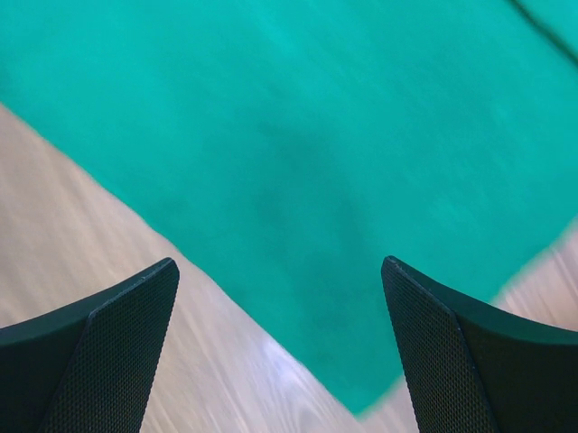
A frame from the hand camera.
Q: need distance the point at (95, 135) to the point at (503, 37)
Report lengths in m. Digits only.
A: 0.279
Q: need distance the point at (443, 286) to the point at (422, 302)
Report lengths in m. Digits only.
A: 0.010
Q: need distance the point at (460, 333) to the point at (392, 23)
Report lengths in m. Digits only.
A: 0.211
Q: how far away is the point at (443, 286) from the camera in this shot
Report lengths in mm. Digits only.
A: 108
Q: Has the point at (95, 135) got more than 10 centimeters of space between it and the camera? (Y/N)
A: Y
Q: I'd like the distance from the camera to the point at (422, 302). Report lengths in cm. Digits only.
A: 10.3
